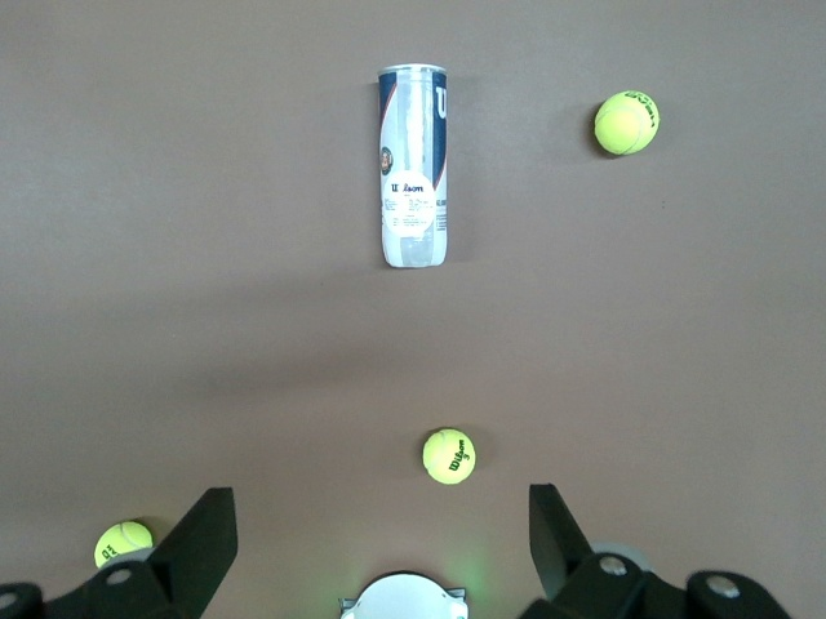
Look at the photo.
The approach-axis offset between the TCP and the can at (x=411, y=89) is 14.7 inches.
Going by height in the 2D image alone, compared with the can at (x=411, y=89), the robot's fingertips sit lower.
